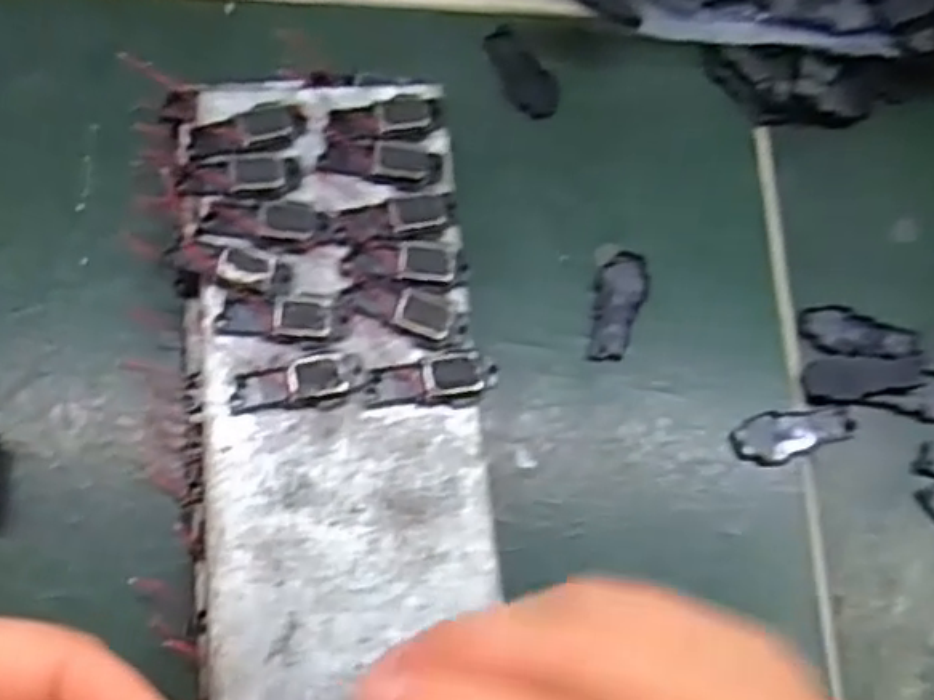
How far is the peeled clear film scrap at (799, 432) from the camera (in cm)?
30.7
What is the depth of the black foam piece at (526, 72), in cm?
34.9
